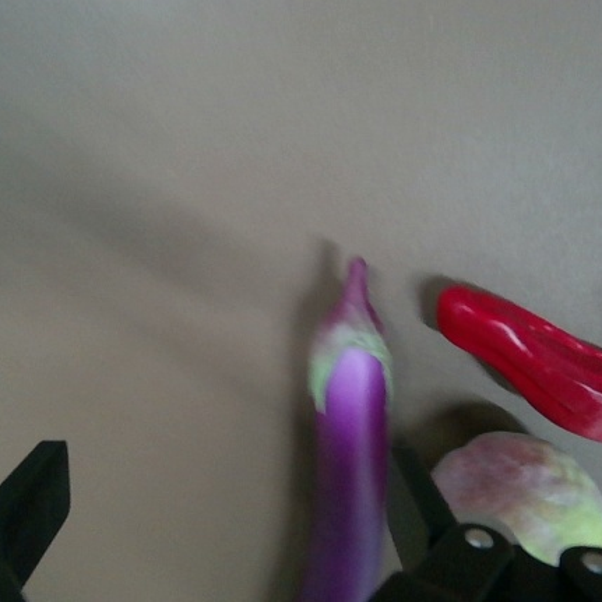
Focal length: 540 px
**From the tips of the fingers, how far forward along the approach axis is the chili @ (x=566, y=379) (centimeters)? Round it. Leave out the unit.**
8

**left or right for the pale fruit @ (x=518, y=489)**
right

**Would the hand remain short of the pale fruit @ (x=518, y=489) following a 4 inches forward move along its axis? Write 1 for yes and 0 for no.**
0

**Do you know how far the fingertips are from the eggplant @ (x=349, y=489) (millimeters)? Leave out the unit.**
118

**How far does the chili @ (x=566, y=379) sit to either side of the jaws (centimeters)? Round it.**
right: 15

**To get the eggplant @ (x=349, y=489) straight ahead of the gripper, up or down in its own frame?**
down

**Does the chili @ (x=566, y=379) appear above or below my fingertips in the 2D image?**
above

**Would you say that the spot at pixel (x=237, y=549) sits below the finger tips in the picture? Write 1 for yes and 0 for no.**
1

